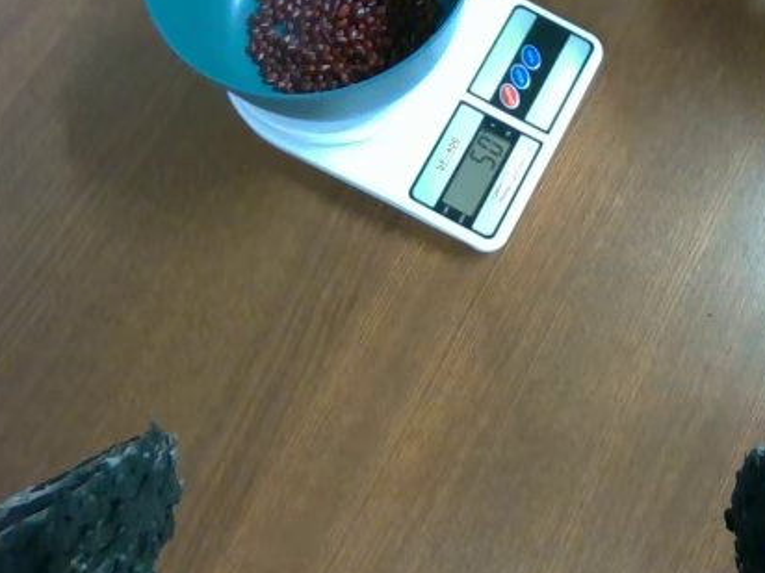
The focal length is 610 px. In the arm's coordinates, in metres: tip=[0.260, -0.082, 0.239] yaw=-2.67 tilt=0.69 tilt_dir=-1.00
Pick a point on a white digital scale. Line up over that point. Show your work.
White digital scale: pixel (450, 152)
Where the gripper would land: (497, 425)
Error right in the image: about -0.027 m
Error up in the image: about 0.155 m
Image right, in the arm's axes = (cos(yaw), sin(yaw)) = (cos(-2.67), sin(-2.67)) = (-0.891, -0.454)
Image up, in the arm's axes = (-sin(yaw), cos(yaw)) = (0.454, -0.891)
Move = error right * image right + error up * image up = -0.027 * (-0.891, -0.454) + 0.155 * (0.454, -0.891) = (0.094, -0.126) m
Target = tip + move = (0.260, -0.082) + (0.094, -0.126) = (0.354, -0.208) m
Distance to move = sqrt(0.094^2 + (-0.126)^2) = 0.157 m
Already lined up (within 0.02 m)? 0.157 >= 0.02, so no
